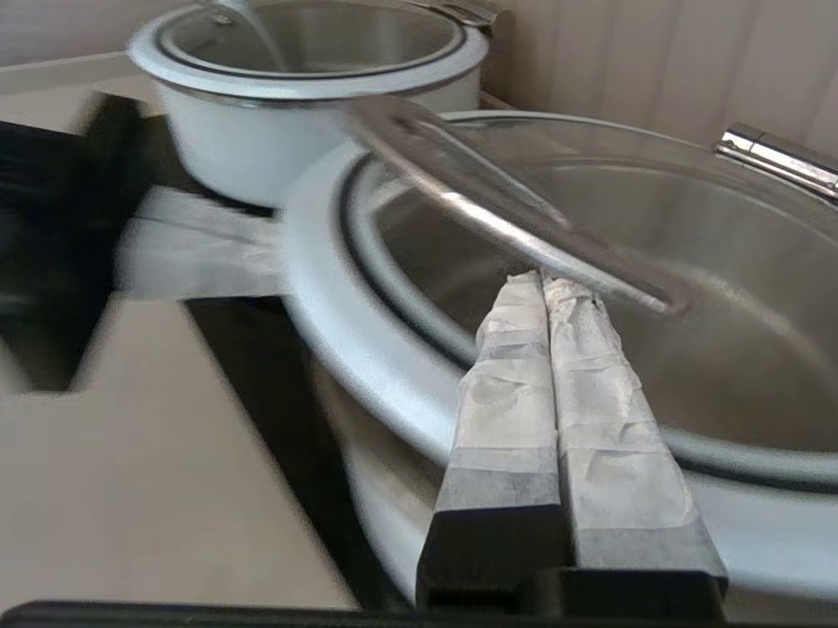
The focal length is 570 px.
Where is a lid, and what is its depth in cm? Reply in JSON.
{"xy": [281, 49], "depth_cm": 62.3}
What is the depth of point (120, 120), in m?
0.228
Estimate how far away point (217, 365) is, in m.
0.394
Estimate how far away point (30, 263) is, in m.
0.175
